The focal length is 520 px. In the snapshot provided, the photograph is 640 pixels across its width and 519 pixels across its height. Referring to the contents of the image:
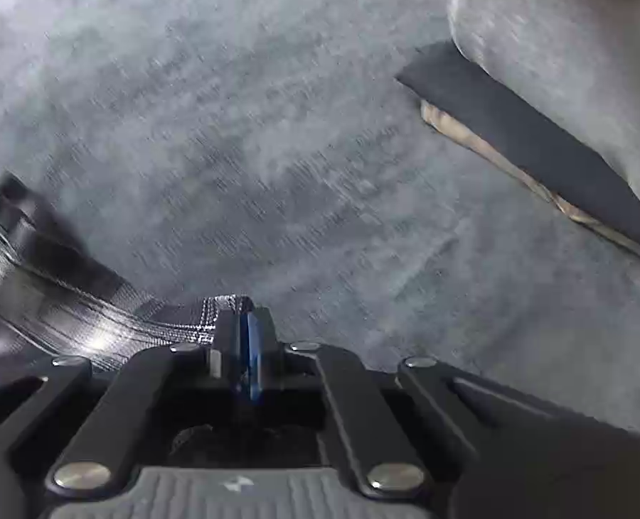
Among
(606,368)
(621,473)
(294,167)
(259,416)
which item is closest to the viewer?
(621,473)

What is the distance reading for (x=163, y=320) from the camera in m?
0.221

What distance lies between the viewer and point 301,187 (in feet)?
0.848

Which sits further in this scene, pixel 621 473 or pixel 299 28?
pixel 299 28

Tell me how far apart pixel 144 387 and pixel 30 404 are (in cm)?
1.9

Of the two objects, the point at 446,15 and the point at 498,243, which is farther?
the point at 446,15

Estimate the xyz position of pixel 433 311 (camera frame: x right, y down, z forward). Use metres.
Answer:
(0.048, 0.022, 0.218)

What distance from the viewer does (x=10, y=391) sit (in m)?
0.075

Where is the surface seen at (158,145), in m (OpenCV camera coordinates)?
(-0.089, -0.064, 0.281)

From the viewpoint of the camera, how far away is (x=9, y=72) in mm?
334

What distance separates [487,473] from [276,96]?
269 millimetres

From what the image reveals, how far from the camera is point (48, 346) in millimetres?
214

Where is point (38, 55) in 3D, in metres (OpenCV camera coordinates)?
(-0.213, -0.157, 0.342)

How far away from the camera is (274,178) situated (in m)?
0.263

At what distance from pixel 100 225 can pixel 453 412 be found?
222 mm

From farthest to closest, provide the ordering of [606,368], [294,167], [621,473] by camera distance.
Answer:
1. [294,167]
2. [606,368]
3. [621,473]

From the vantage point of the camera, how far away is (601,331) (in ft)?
0.673

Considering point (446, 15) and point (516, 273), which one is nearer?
point (516, 273)

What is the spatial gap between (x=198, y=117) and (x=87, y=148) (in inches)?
2.70

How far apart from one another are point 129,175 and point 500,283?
196 mm

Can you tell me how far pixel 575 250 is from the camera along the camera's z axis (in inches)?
8.98

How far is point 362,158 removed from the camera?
267 mm

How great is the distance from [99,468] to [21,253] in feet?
0.742
